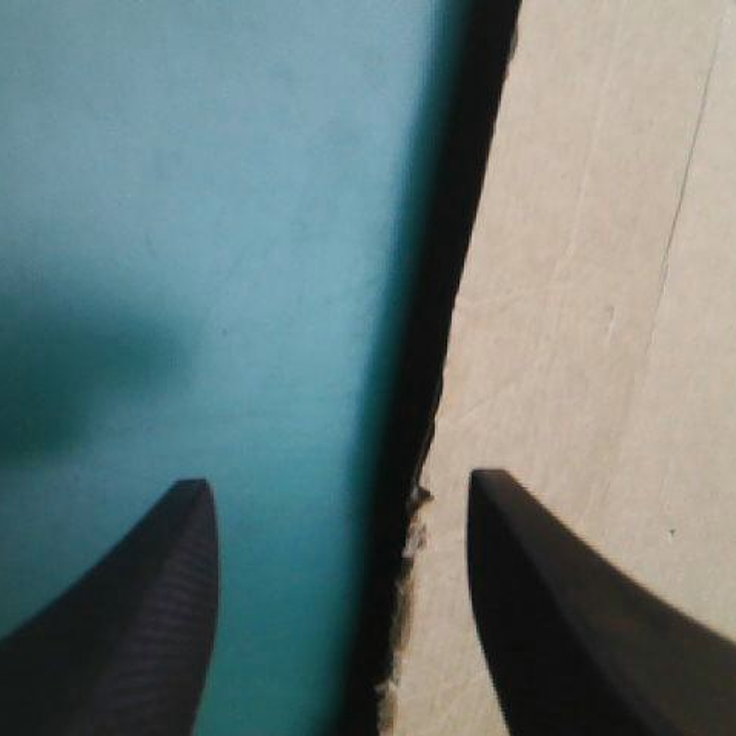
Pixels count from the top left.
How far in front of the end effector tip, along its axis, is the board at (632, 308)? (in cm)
11.5 cm

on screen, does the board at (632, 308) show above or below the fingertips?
above

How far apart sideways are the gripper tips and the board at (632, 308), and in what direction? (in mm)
89 mm to the right

